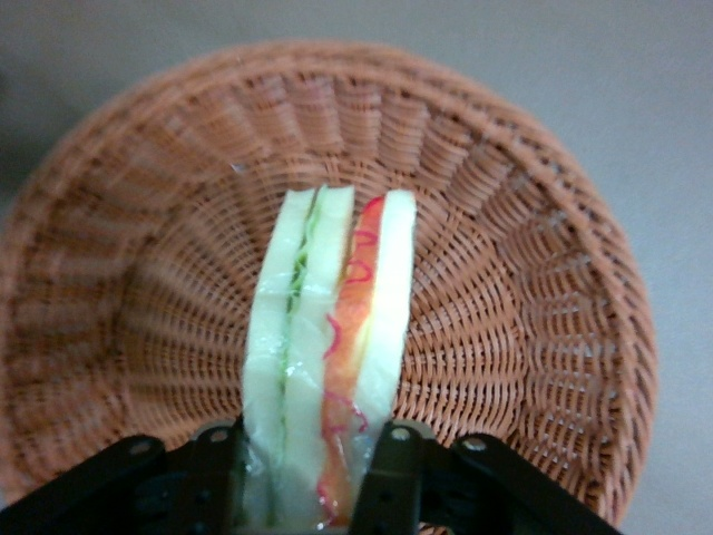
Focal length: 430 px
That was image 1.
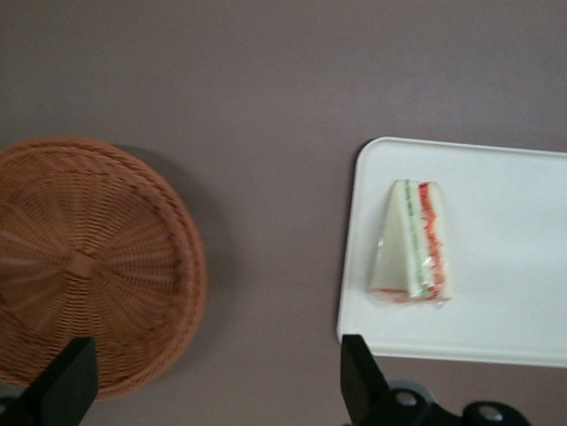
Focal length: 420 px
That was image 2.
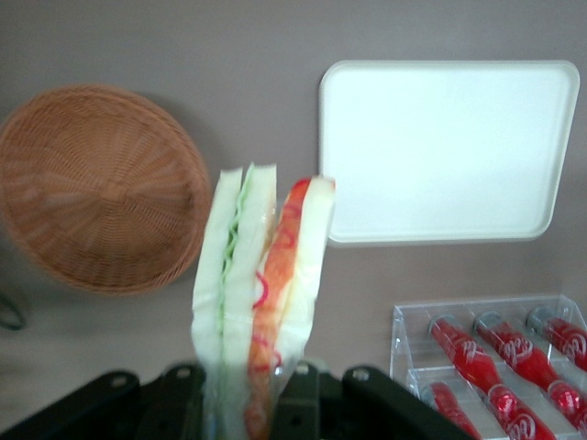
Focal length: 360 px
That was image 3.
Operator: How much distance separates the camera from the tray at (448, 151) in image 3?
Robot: Around 53.7 centimeters.
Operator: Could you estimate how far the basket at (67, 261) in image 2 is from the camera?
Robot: Roughly 48.4 centimeters.
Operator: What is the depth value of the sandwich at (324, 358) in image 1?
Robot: Its depth is about 12.5 centimeters.
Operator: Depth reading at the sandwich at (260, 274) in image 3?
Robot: 13.3 centimeters or so.
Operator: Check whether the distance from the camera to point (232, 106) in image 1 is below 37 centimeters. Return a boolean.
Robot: True
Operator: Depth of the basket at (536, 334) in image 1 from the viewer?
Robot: Somewhere near 21.7 centimeters.
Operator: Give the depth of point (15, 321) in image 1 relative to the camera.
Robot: Estimated at 18.9 centimeters.
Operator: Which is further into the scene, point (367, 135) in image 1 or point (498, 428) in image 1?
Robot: My answer is point (498, 428) in image 1.
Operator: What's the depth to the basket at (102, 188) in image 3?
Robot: Roughly 52.0 centimeters from the viewpoint.
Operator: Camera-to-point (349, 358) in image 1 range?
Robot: It's about 12.5 centimeters away.
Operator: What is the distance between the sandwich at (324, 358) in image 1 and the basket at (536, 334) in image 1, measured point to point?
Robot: Estimated: 13.6 centimeters.
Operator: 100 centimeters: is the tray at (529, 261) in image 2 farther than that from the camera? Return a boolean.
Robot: False
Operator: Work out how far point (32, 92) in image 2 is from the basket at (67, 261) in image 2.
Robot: I'd say 19.6 centimeters.
